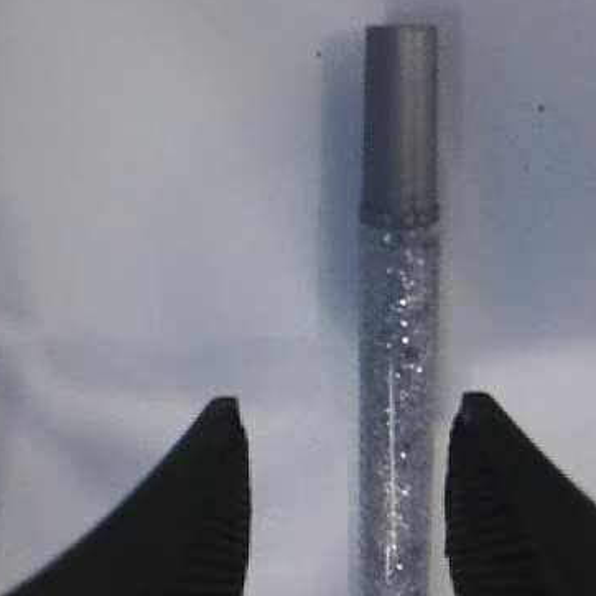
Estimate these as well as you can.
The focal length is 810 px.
What is the separation between the fingertips and the tube seen at x=395, y=381? A rough figure will do.
22 millimetres
